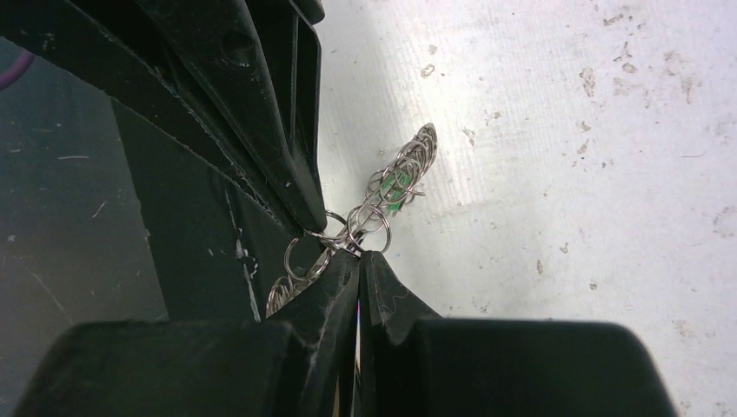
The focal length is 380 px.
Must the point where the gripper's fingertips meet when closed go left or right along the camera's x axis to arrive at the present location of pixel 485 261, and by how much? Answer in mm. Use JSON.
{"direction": "right", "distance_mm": 96}

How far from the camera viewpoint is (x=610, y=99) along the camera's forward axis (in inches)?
11.28

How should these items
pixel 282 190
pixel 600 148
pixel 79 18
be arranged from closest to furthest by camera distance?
1. pixel 79 18
2. pixel 282 190
3. pixel 600 148

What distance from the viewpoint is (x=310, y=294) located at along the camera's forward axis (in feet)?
0.306

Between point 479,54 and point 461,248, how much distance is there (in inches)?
5.91

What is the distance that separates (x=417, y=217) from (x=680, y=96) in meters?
0.221

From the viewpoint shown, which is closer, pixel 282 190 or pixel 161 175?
pixel 282 190

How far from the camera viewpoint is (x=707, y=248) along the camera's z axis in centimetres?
28.9

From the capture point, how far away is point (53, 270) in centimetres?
30.1

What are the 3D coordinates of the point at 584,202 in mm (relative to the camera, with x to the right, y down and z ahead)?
(169, -4, 290)

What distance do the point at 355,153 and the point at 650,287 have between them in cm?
25.2

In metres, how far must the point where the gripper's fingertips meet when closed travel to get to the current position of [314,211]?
0.025

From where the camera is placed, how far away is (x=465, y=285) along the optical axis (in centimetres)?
29.4

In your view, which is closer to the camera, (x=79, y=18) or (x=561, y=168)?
(x=79, y=18)

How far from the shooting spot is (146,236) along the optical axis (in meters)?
0.298

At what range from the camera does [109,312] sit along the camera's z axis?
0.986ft

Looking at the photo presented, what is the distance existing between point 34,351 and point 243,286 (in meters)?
0.182

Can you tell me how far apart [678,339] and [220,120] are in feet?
1.189

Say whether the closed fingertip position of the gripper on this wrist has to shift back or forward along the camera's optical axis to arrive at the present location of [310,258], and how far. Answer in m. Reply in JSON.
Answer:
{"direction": "forward", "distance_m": 0.147}

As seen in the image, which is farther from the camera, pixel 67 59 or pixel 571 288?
pixel 571 288

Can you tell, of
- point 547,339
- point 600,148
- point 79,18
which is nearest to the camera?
point 547,339

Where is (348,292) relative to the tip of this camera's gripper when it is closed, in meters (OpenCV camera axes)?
(-0.001, 0.004, -0.051)

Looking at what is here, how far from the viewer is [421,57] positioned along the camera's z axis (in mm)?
289

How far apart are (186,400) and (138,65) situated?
0.089m

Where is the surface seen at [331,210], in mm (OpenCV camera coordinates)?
(-27, 2, 295)

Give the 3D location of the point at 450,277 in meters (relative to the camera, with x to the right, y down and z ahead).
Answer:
(0.066, 0.054, 0.294)

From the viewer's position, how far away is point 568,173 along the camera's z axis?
28.9 centimetres
